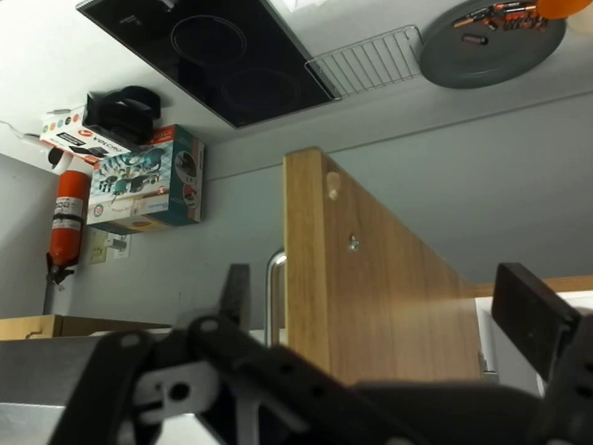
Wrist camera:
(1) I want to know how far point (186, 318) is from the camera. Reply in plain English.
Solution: 47.6 inches.
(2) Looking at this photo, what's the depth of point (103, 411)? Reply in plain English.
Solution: It's about 3.4 inches away.
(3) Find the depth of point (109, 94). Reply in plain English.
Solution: I'd say 38.5 inches.
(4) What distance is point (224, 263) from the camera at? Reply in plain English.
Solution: 46.8 inches or so.
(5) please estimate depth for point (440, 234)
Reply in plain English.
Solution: Around 38.0 inches.
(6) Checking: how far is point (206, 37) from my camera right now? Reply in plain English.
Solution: 32.3 inches.
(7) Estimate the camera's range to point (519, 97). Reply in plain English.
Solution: I'd say 37.2 inches.
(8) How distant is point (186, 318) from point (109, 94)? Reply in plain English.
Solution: Straight line: 23.5 inches.
